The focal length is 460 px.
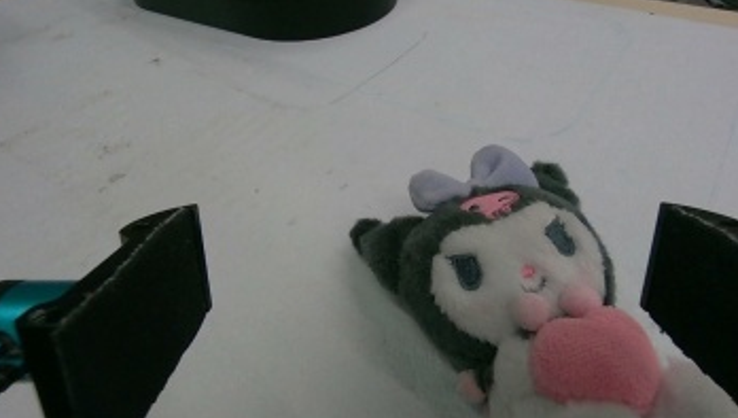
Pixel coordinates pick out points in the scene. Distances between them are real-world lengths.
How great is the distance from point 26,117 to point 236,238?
0.689 ft

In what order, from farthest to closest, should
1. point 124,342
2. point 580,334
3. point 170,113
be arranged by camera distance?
1. point 170,113
2. point 580,334
3. point 124,342

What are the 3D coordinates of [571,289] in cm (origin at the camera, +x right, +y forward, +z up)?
(5.3, 12.0, -2.1)

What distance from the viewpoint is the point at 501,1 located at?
383 millimetres

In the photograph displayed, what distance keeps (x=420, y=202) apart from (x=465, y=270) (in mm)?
34

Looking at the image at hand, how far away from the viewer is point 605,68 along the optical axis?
0.29 meters

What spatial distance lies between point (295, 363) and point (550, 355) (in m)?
0.09

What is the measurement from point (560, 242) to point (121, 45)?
1.286 feet

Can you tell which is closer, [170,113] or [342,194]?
[342,194]

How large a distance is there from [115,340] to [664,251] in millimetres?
95

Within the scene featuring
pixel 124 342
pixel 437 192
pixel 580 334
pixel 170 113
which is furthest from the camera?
pixel 170 113

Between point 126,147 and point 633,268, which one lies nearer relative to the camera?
point 633,268

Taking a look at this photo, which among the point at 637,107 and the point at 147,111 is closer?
the point at 637,107

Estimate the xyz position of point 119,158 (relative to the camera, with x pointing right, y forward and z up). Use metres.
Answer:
(-0.143, 0.265, 0.029)

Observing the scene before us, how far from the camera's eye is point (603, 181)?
8.57 inches

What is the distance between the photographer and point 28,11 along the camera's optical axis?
1.528 ft

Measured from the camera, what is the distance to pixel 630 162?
22.6 cm

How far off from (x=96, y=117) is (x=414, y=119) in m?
0.21

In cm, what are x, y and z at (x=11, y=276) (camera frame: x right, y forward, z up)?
(-16.0, 20.7, -3.0)

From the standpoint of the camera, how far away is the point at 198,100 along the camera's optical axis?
12.02 inches

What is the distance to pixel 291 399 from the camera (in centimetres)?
15.6

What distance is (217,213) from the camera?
22.5 cm

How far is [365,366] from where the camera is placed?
162 mm
